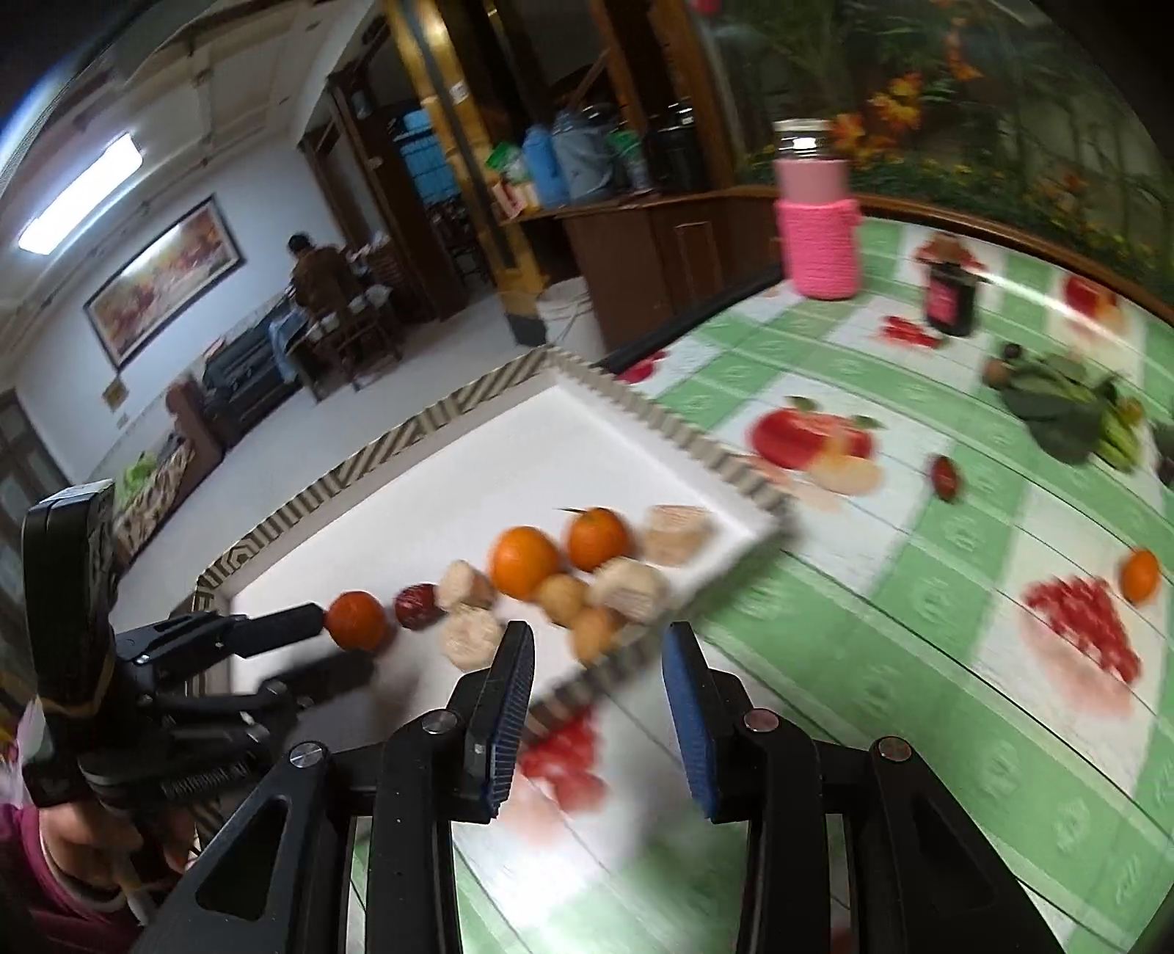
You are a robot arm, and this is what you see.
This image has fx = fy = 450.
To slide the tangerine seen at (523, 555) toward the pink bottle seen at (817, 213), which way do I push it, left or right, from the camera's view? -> right
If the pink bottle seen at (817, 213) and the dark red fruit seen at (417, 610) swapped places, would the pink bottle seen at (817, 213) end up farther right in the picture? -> no
